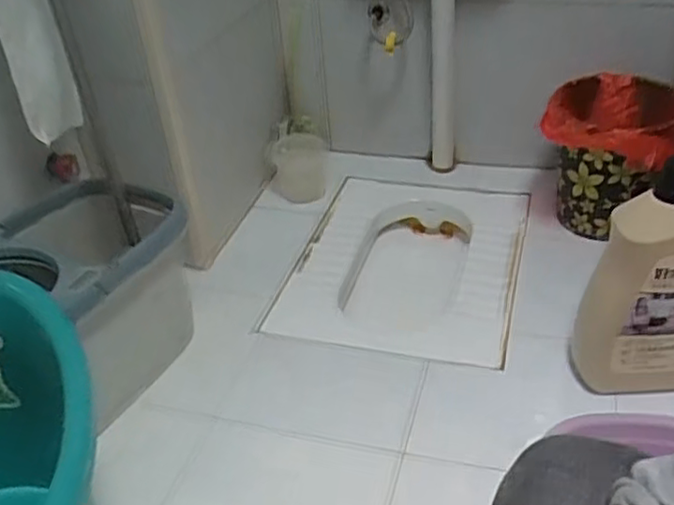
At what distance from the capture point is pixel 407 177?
152.0 cm

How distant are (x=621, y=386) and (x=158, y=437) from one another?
0.698m

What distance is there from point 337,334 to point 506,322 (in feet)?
0.974

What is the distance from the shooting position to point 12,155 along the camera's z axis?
3.561ft

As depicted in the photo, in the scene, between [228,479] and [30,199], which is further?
[30,199]

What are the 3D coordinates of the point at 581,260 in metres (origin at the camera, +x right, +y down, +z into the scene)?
(0.473, 0.016, 1.295)

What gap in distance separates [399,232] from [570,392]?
605 millimetres

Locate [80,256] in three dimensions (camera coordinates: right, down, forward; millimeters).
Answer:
(-450, 7, 1216)

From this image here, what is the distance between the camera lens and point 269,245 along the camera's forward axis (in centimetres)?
135.1

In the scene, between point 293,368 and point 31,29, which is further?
point 293,368

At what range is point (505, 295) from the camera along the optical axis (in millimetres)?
1257

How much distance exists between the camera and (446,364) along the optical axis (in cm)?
113.2

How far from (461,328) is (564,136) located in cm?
38.3

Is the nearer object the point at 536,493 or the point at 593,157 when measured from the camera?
the point at 536,493

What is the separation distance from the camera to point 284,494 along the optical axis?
3.176 ft

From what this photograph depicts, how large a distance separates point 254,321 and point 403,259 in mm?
455

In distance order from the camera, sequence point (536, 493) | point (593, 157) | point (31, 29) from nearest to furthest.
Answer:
point (536, 493) < point (31, 29) < point (593, 157)

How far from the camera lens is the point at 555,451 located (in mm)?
397

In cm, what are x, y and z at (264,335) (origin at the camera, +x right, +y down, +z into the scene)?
(-12.7, 14.8, 120.5)

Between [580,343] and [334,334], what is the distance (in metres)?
0.426

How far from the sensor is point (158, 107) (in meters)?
1.192

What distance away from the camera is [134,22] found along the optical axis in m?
1.067

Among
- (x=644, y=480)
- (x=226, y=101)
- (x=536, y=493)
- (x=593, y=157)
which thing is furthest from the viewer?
(x=226, y=101)
